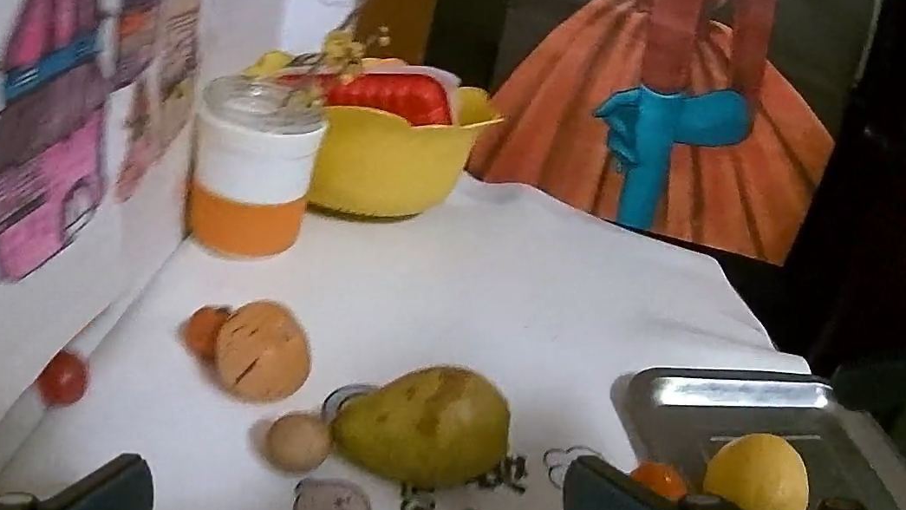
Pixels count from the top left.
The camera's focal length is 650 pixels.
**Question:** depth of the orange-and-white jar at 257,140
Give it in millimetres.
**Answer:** 373 mm

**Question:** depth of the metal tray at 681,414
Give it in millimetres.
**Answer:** 356 mm

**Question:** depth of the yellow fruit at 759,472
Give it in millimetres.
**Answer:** 249 mm

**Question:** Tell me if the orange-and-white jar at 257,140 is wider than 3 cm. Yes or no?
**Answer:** yes

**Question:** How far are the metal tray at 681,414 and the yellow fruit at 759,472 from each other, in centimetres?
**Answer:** 10.9 cm

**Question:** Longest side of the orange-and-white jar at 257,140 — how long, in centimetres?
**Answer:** 12.0 cm

